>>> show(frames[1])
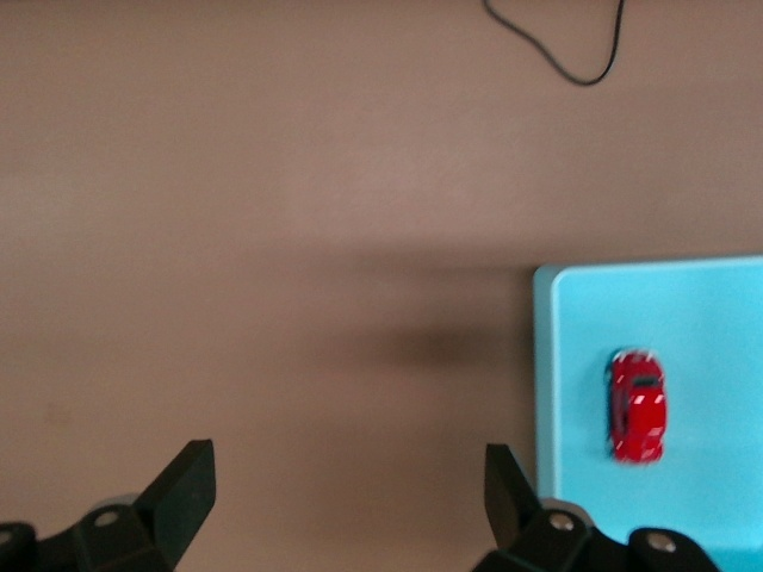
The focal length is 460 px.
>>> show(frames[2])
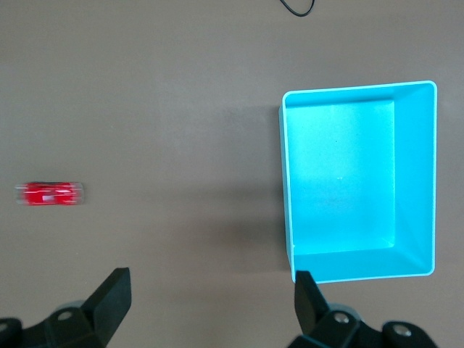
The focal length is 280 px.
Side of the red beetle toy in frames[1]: right.
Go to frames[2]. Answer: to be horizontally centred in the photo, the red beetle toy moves right.
